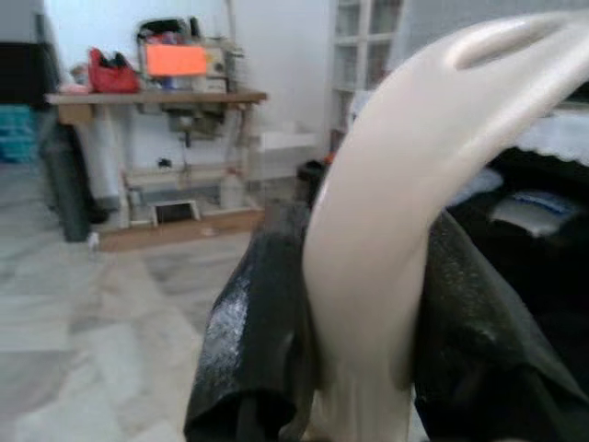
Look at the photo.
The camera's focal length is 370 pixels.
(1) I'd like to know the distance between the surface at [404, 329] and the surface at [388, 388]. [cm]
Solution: About 1.4 centimetres.
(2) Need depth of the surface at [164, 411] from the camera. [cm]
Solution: That's 95.4 centimetres.
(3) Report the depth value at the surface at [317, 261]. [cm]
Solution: Roughly 6.1 centimetres from the viewpoint.
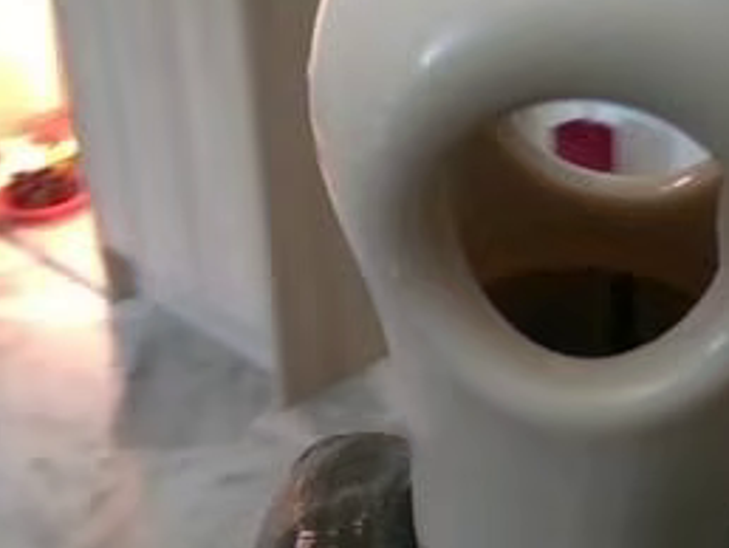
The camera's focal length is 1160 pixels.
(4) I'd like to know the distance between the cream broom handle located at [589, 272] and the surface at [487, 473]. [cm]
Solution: About 1.5 centimetres.
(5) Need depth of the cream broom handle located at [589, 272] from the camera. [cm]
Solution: That's 7.1 centimetres.
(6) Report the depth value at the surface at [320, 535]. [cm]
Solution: Roughly 7.4 centimetres from the viewpoint.
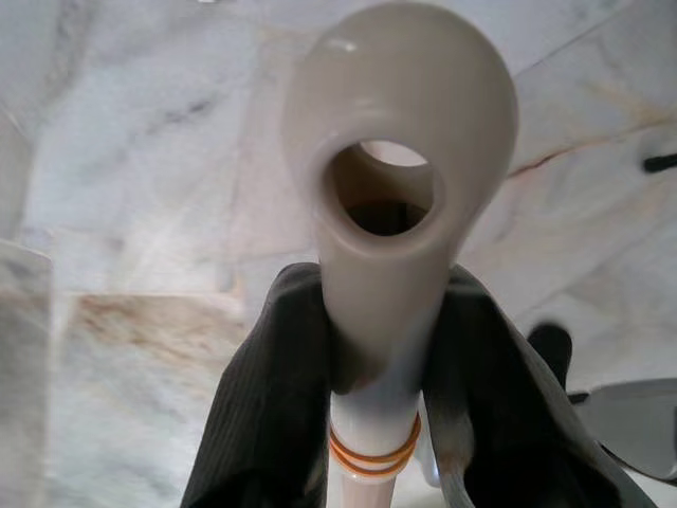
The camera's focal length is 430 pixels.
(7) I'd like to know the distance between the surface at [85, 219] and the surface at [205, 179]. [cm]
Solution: About 20.0 centimetres.
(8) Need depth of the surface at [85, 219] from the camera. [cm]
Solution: That's 67.0 centimetres.
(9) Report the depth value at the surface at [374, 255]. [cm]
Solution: Roughly 6.2 centimetres from the viewpoint.
